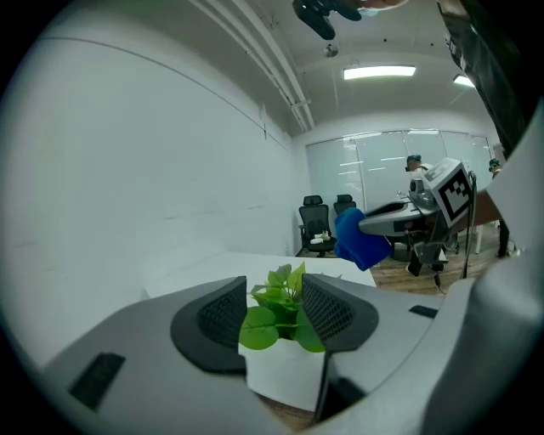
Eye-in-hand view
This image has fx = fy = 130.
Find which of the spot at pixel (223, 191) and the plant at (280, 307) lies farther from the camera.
My answer is the spot at pixel (223, 191).
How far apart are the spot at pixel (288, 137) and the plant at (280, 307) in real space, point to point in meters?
About 2.80 metres.
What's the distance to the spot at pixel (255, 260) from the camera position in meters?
It's about 0.72 metres away.
